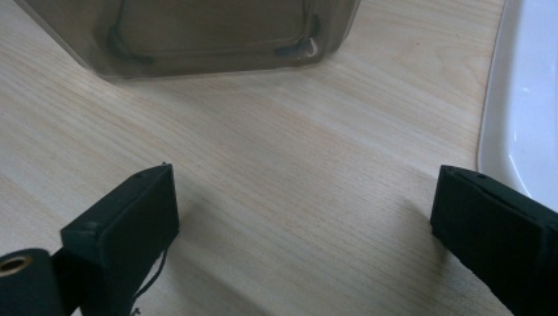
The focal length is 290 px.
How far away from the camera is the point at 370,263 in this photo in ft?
0.31

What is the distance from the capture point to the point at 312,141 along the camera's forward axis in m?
0.12

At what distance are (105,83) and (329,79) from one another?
0.10m

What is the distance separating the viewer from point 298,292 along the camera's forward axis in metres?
0.09

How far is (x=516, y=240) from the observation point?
62 mm

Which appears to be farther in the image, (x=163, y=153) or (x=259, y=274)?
(x=163, y=153)

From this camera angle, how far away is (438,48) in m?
0.14

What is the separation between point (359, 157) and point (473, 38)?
3.71 inches

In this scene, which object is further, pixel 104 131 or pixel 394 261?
pixel 104 131

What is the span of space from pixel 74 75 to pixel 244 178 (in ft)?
0.32

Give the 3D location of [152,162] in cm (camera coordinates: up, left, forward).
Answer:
(-0.1, 4.9, 11.2)

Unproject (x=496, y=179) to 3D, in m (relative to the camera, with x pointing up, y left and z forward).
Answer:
(-0.008, -0.082, 0.107)

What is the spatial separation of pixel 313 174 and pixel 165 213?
0.183ft

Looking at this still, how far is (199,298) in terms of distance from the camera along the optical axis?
3.55 inches

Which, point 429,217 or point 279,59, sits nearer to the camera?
point 429,217

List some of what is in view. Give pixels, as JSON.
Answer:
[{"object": "bin", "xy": [199, 32]}]

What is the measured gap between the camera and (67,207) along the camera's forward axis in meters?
0.10

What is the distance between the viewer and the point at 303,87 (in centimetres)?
13.0
